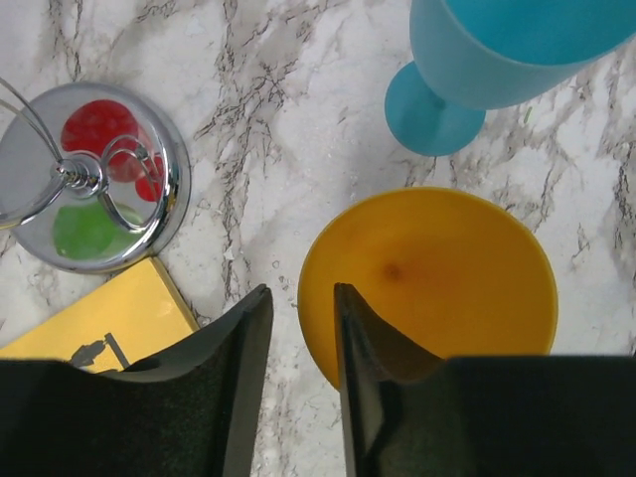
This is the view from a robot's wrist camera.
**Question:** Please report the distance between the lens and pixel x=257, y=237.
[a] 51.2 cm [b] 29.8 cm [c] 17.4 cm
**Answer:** [b] 29.8 cm

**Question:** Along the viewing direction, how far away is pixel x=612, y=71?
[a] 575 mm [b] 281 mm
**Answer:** [b] 281 mm

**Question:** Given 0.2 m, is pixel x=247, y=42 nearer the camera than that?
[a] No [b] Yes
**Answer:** [a] No

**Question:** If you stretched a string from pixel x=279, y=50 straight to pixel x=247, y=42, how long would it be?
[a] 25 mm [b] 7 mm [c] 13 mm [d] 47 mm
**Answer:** [a] 25 mm

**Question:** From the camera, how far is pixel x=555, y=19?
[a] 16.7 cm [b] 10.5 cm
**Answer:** [a] 16.7 cm

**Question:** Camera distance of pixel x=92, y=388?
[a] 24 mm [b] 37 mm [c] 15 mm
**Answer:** [b] 37 mm

